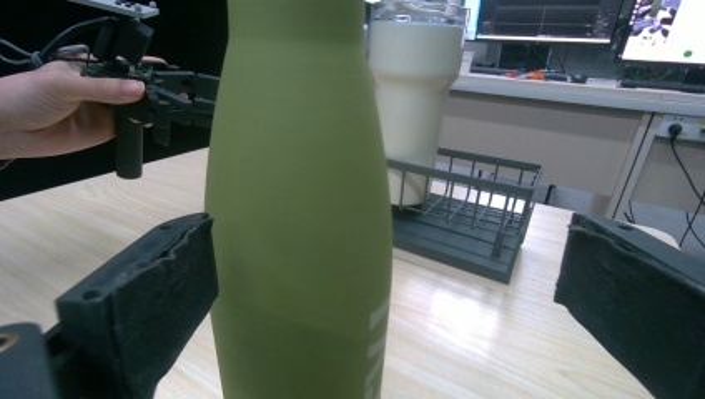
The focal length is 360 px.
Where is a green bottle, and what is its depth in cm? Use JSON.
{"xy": [296, 195], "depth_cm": 9.3}
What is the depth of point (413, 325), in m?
0.304
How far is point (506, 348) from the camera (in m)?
0.286
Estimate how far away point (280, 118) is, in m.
0.088
